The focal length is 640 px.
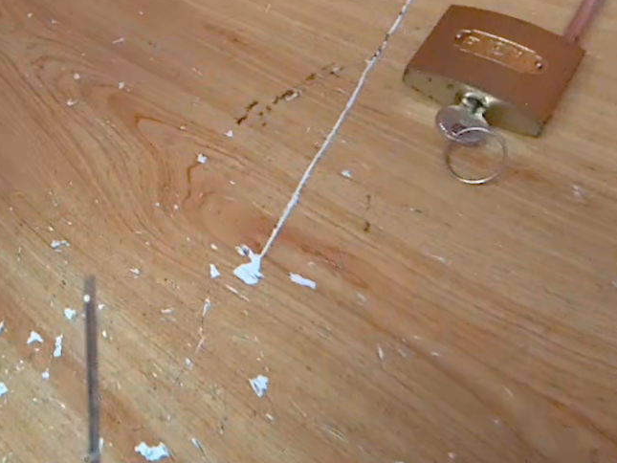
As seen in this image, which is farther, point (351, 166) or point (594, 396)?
point (351, 166)

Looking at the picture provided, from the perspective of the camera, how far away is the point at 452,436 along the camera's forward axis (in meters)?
0.25

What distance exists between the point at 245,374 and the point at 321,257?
0.182ft

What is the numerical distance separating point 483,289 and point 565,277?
0.03 m

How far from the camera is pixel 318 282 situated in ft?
0.89

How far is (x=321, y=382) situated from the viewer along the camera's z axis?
9.87 inches

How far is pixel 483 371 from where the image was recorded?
0.26 metres

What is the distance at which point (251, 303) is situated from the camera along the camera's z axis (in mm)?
264

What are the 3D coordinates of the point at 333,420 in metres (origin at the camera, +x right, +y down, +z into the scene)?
(0.005, 0.060, 0.244)

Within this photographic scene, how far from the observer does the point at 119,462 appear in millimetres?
230

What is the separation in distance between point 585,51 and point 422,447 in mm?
190

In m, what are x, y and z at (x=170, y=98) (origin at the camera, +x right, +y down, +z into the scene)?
(-0.069, -0.063, 0.318)

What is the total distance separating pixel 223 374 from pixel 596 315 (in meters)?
0.13

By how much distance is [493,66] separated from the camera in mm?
310

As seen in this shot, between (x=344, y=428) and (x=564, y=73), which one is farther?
(x=564, y=73)

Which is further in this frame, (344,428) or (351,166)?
(351,166)

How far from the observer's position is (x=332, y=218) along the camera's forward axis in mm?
285

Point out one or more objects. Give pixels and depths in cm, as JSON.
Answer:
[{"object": "key", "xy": [91, 372], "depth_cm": 23.8}, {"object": "open padlock", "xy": [493, 68], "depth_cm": 31.0}, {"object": "table", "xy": [493, 401], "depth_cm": 25.3}]
